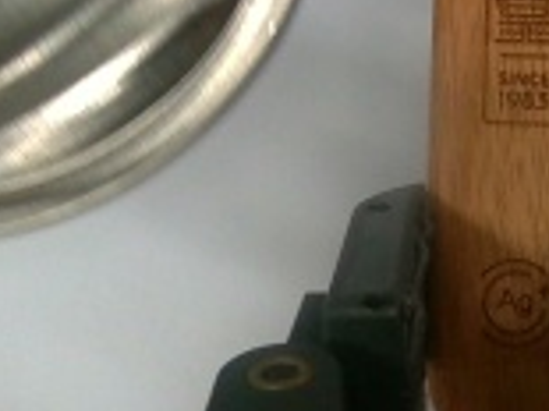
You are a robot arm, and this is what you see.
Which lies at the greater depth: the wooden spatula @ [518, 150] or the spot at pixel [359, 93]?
the spot at pixel [359, 93]

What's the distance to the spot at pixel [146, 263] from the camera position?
16.4 cm

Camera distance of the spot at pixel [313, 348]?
7.7 cm

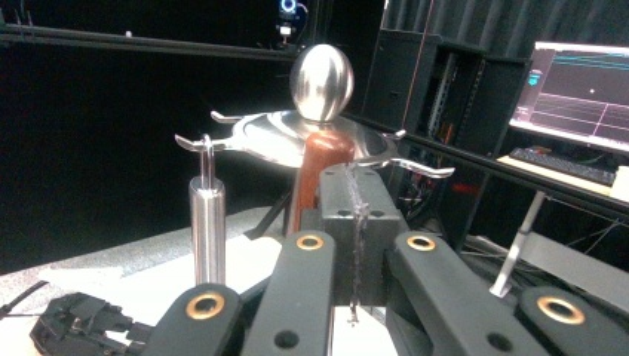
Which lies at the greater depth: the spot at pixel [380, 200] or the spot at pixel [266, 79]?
the spot at pixel [266, 79]

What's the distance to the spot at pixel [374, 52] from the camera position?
139.5 cm

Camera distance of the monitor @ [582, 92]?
123.1 cm

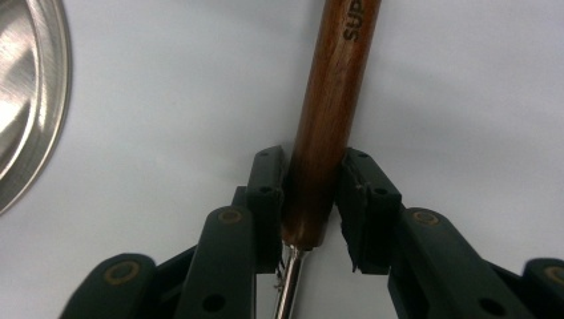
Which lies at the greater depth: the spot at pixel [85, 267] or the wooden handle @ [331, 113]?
the spot at pixel [85, 267]

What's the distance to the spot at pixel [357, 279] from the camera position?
12.3 cm

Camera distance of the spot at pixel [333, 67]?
8.6 cm

